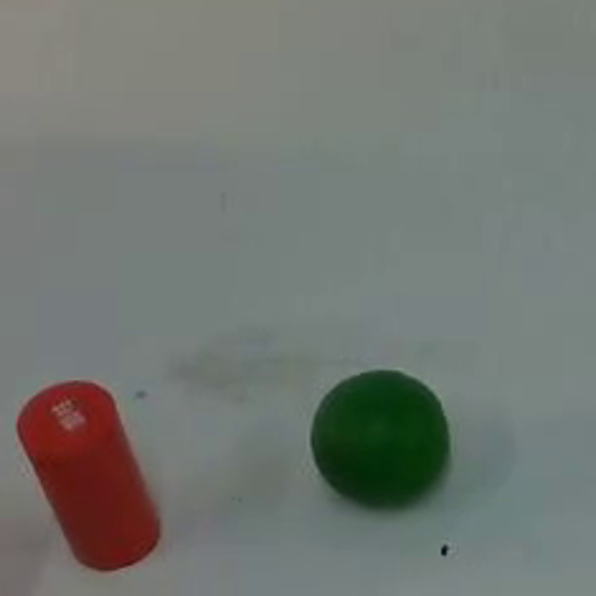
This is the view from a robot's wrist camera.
Is it accurate to tell a viewer of this photo that the red cylinder at pixel <69, 429> sits on the left side of the ball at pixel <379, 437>?

yes

If the arm must grab whichever item is horizontally nearer the right edge of the image, which does it take, the red cylinder at pixel <69, 429> or the ball?

the ball

